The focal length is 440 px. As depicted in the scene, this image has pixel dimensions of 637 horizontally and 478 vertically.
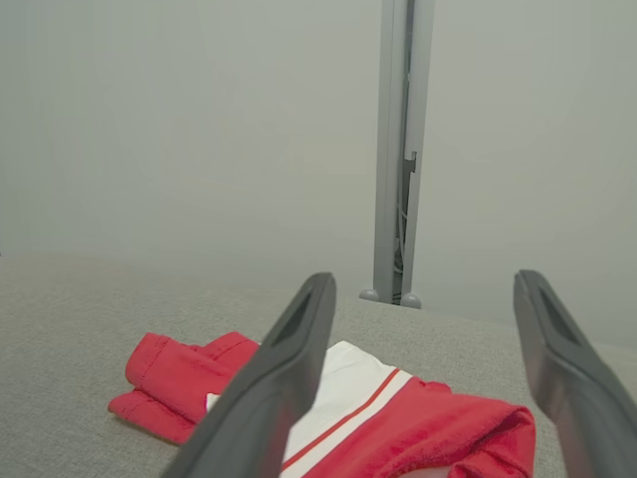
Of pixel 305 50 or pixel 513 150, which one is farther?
pixel 305 50

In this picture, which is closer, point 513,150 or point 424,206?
point 513,150

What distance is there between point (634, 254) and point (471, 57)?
0.390 meters

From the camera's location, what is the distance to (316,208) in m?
0.811

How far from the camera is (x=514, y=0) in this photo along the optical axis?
0.577 metres

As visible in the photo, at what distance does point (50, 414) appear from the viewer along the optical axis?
1.118 feet

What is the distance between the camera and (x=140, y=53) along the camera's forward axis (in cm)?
86.8

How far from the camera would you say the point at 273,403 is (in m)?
0.079

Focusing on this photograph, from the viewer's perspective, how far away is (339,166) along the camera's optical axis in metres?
0.767

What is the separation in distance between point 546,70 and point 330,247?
46.3 centimetres

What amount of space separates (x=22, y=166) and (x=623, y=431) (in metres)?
1.240

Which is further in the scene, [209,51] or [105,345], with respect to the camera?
[209,51]

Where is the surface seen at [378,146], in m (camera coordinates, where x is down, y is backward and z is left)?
(-0.153, -0.728, -0.098)

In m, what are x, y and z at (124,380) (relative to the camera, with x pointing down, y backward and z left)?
(0.108, -0.373, 0.144)

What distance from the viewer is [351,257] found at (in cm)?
81.3

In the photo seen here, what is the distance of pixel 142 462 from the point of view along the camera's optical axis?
296 mm

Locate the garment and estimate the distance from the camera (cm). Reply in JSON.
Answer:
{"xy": [419, 435], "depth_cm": 20.0}

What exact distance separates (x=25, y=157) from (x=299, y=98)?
659 millimetres
